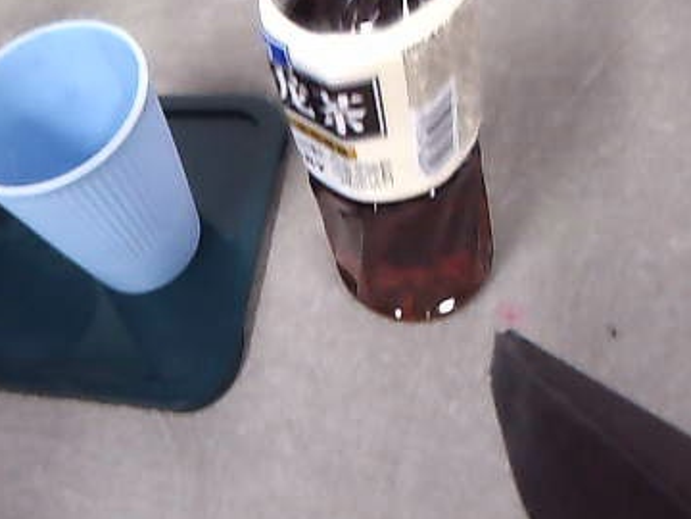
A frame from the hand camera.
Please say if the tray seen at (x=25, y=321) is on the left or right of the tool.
left
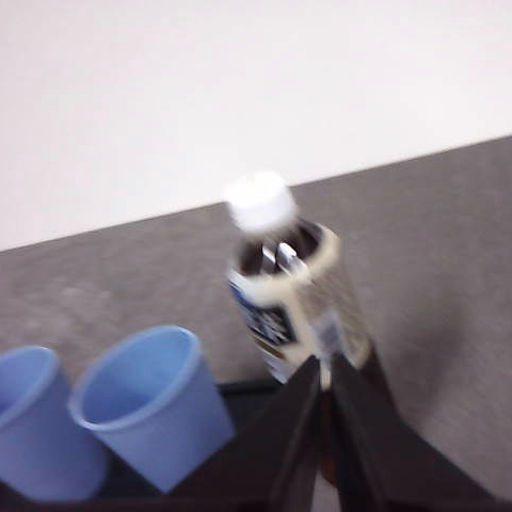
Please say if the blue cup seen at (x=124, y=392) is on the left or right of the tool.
left
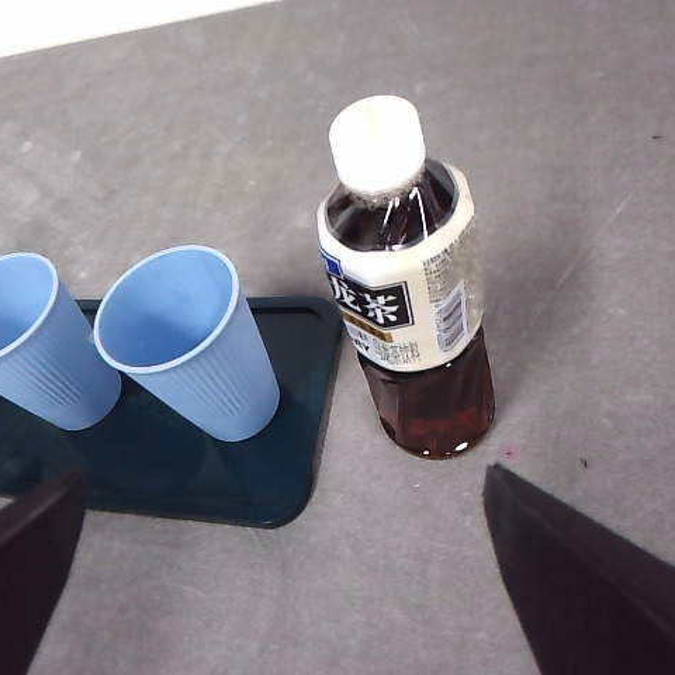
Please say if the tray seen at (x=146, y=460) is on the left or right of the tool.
left
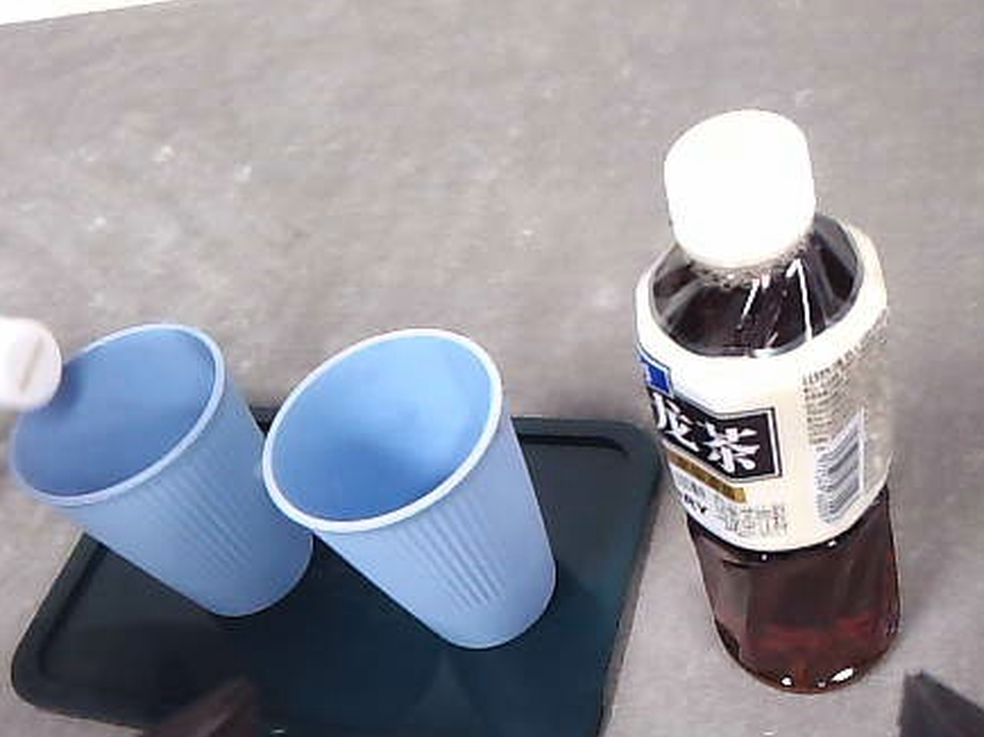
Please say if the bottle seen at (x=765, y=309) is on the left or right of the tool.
right
